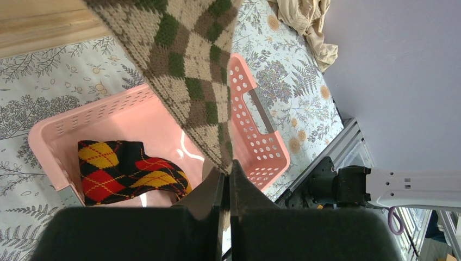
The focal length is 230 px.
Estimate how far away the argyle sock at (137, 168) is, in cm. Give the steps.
Physical span ≈ 12.3 cm
Edges: (80, 173), (177, 166)
Span in pixels = √((177 - 80)² + (173 - 166)²) = 97 px
Depth = focal length × physical span / span in pixels = 230 × 12.3 / 97 = 29.2 cm
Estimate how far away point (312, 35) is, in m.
0.63
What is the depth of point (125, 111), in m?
0.33
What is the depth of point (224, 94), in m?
0.14
